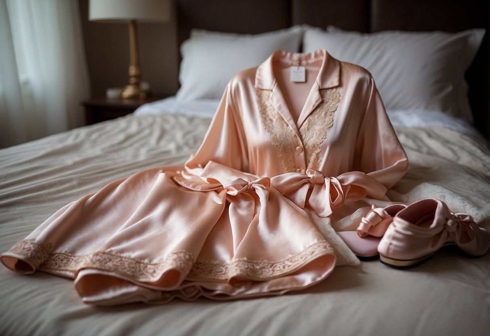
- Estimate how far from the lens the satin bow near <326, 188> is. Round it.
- about 1.5 m
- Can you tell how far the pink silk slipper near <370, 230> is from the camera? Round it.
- about 1.4 m
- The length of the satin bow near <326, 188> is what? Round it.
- about 0.3 m
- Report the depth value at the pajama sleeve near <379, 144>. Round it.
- about 1.7 m
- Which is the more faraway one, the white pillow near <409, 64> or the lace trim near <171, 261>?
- the white pillow
